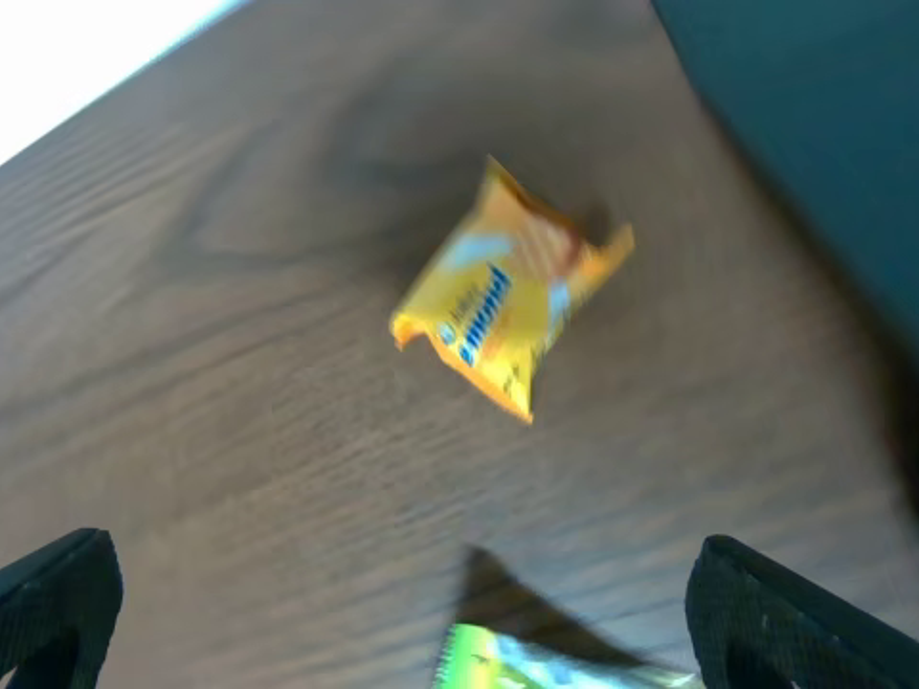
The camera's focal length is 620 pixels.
1. Horizontally in the frame, is the hand to the right or left of the yellow packet at (515, 270)?
left
2. Along the image's horizontal axis, which side of the jaws does the green packet at (494, 661) fall on?
right
3. With the yellow packet at (515, 270) as the reference, is the green packet at (494, 661) down or up on screen?
down
